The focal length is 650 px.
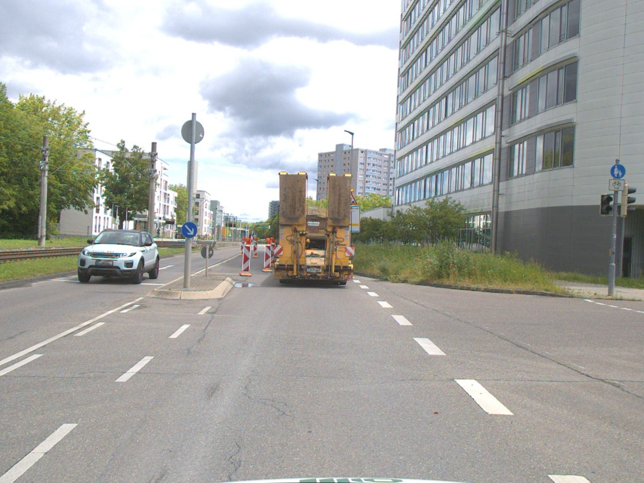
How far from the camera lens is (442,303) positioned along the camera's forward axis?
16409mm

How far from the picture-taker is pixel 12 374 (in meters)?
7.01

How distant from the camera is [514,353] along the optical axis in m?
9.29

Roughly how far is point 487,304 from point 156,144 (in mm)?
39403

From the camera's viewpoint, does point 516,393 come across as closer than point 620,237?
Yes

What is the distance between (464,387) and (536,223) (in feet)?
107

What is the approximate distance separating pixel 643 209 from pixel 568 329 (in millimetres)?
25256

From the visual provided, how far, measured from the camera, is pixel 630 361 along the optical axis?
8.75 metres

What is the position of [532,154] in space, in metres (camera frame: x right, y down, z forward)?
(12.42, -4.91, 38.44)

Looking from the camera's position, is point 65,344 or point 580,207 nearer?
point 65,344

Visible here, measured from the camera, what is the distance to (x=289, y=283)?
22.2 metres

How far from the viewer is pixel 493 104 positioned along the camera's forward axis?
4616 cm

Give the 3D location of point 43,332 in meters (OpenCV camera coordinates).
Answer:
(-4.28, 1.33, 9.97)

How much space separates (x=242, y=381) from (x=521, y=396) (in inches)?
115

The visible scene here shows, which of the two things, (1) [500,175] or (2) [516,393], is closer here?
(2) [516,393]

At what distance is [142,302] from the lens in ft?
48.9

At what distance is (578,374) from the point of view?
790 cm

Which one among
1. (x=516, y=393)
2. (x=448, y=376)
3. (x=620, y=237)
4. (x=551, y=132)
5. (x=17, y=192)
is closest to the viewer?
(x=516, y=393)

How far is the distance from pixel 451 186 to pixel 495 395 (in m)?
50.5

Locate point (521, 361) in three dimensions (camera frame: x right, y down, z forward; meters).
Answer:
(2.64, 1.51, 8.62)

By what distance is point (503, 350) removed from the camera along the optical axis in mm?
9454

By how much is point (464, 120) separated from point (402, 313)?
41.4 meters

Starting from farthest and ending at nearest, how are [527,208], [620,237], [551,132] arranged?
[527,208] > [551,132] > [620,237]
